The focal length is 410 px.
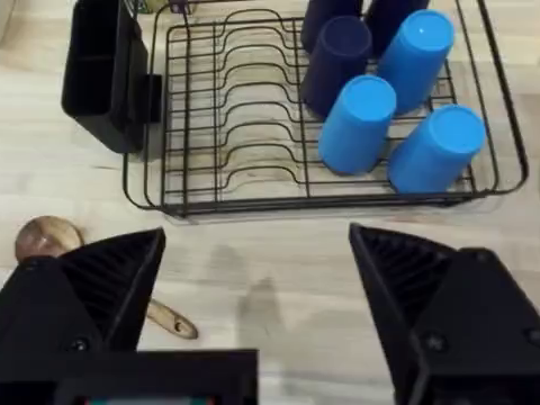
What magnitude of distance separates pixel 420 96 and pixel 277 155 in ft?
0.592

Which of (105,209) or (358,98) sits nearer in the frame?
(358,98)

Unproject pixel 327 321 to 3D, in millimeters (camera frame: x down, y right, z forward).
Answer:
(131, 63, 458)

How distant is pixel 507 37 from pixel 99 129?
0.537 metres

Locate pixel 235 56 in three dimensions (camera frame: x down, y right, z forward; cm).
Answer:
(-20.1, -4.8, 56.1)

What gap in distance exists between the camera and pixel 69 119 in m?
0.535

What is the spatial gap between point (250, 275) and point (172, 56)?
1.048 ft

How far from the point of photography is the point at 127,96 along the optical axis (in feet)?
1.423

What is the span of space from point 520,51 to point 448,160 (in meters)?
0.282

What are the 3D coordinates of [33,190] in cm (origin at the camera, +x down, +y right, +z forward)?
(-1.5, -29.9, 50.6)

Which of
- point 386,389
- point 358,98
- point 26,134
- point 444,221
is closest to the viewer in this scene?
point 358,98

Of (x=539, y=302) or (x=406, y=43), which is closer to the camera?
(x=406, y=43)

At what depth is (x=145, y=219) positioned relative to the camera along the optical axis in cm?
49.3

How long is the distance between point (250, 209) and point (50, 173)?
0.861 ft

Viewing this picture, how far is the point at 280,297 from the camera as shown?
46.6 centimetres

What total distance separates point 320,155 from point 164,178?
0.190 meters

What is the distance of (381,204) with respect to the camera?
1.598 ft

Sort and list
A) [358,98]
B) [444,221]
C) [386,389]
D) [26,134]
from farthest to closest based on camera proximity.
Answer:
[26,134], [444,221], [386,389], [358,98]

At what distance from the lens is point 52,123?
53.4 cm

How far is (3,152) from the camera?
52.1 centimetres

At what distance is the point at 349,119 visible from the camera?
40.1 centimetres

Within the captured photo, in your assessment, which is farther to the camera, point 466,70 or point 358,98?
point 466,70

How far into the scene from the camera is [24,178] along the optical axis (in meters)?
0.510
